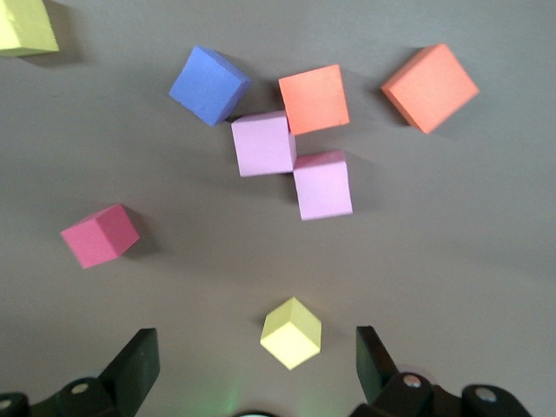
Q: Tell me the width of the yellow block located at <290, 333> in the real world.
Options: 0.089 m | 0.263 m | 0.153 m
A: 0.089 m
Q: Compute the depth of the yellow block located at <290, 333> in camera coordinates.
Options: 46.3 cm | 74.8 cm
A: 46.3 cm
